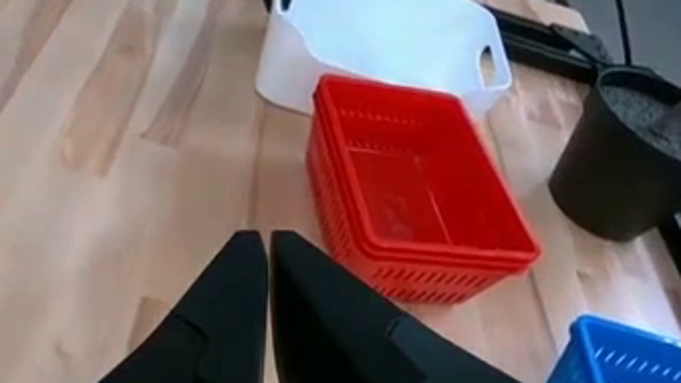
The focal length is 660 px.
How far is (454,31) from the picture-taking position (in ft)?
2.02

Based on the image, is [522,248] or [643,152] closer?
[522,248]

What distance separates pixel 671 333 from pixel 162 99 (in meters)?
0.41

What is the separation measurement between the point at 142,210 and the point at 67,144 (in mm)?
75

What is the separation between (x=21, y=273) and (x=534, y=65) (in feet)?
1.92

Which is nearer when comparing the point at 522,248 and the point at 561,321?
the point at 522,248

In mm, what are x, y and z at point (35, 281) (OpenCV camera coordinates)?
(-171, 51, 348)

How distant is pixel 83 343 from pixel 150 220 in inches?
3.85

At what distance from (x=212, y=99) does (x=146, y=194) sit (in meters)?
0.12

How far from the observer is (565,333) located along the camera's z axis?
479 mm

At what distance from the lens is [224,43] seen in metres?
0.58

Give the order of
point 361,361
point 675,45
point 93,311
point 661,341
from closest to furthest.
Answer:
point 361,361 < point 93,311 < point 661,341 < point 675,45

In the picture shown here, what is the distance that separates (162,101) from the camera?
49.1cm

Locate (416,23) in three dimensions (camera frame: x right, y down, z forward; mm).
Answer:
(66, -155, 619)

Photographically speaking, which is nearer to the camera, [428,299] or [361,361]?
[361,361]

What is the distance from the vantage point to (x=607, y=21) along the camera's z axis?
322.3 centimetres

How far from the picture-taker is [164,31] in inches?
21.91

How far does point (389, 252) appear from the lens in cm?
38.3

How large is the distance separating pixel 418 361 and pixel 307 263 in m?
0.03

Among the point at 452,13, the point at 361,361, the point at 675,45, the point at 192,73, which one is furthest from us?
the point at 675,45

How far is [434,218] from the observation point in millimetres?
493

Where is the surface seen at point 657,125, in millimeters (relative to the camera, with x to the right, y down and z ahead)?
(233, -50, 539)

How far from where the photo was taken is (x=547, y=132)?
2.175 ft
